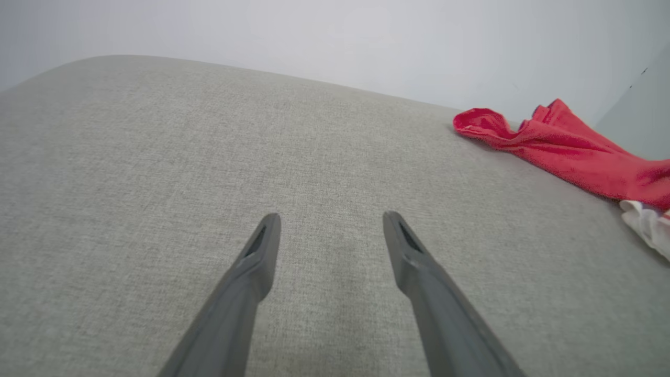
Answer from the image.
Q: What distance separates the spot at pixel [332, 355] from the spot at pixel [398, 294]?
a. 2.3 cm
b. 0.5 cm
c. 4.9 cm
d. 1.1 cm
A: c
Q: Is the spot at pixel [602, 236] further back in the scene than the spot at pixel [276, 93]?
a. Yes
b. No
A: b
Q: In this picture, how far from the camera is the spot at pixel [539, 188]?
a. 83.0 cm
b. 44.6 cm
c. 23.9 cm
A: c
